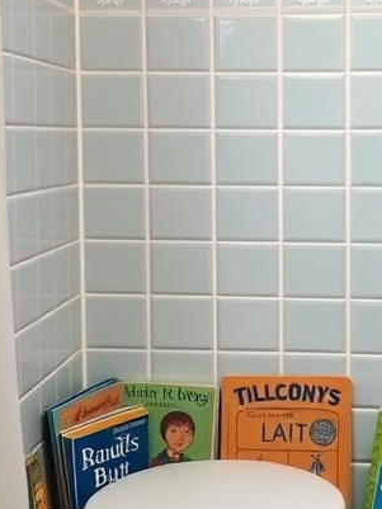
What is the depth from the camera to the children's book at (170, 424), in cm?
202.1
